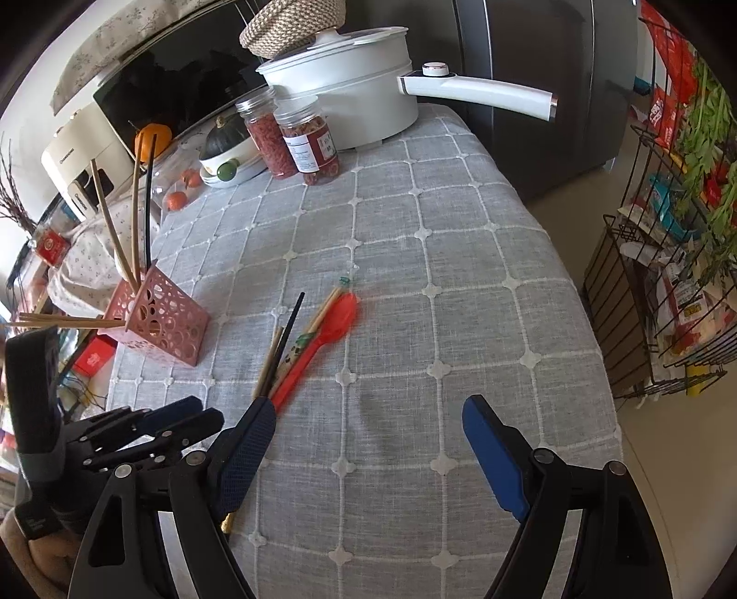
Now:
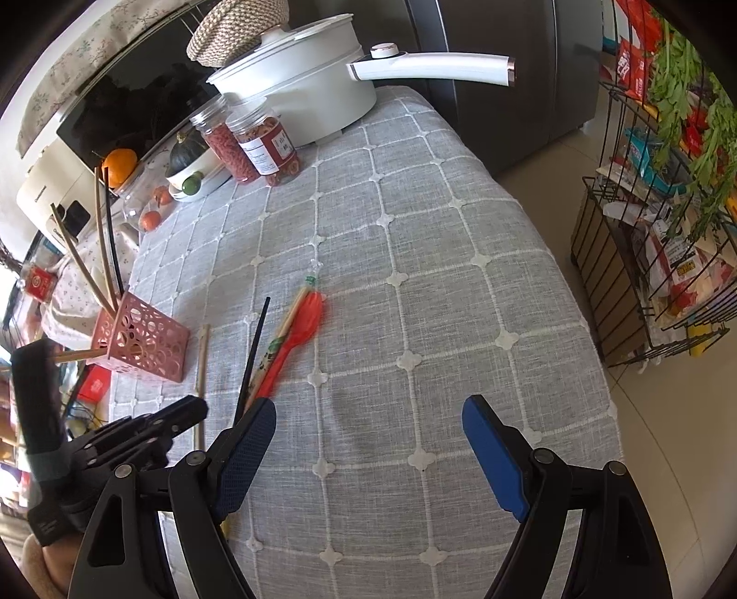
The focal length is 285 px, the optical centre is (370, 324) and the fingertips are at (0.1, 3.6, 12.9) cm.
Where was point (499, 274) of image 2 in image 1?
[527, 298]
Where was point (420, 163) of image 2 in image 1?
[459, 184]
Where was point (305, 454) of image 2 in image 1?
[325, 452]
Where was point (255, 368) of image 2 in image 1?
[281, 361]
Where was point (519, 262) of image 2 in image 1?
[546, 289]
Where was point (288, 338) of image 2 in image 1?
[317, 335]
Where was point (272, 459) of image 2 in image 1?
[289, 454]
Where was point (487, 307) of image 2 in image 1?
[514, 327]
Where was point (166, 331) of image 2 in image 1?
[187, 312]
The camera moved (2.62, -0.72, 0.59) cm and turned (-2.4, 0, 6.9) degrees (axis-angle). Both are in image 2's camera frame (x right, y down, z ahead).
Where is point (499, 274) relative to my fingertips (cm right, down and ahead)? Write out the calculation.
Match in image 1: (527, 298)
Lens distortion: too large to triangulate
Depth ≈ 20.3 cm
Right of the camera ≈ 10.0 cm
Down from the camera ≈ -3.9 cm
Offset = (right, down, depth) - fingertips = (10.0, -3.9, 20.3) - (0.1, 3.6, 12.9) = (9.9, -7.5, 7.4) cm
Between the fingers? no
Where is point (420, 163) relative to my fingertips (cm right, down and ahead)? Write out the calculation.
Match in image 1: (459, 184)
Lens distortion: too large to triangulate
Depth ≈ 27.4 cm
Right of the camera ≈ 5.5 cm
Down from the camera ≈ -17.7 cm
Offset = (right, down, depth) - fingertips = (5.5, -17.7, 27.4) - (0.1, 3.6, 12.9) = (5.4, -21.3, 14.5) cm
Between the fingers? no
